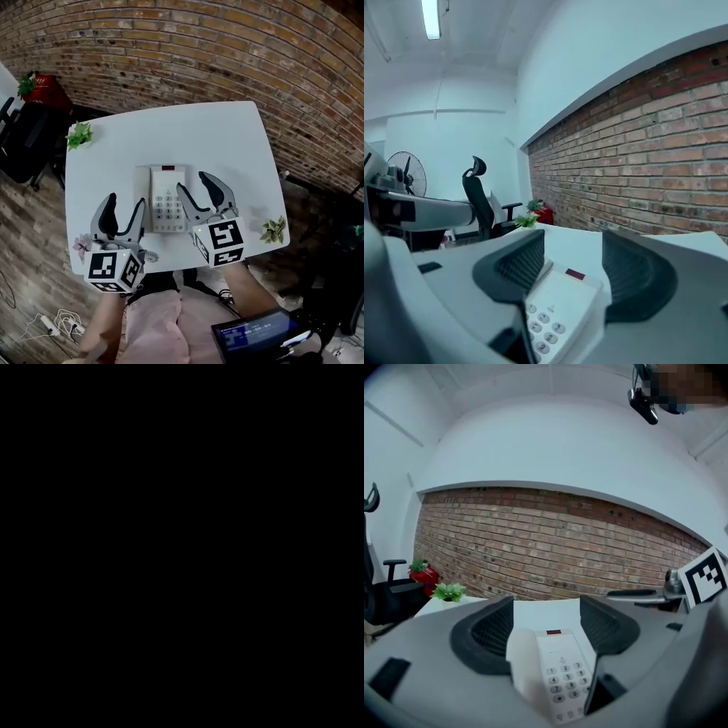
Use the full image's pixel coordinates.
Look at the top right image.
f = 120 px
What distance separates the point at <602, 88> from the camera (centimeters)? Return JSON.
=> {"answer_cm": 50}
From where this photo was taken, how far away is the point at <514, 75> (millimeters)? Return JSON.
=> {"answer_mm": 2052}
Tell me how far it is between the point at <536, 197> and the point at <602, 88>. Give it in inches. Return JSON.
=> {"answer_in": 67}
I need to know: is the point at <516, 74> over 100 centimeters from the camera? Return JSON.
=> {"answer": true}
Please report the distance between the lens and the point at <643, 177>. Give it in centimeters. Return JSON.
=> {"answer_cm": 46}
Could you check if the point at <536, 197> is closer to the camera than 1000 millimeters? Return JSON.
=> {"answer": false}
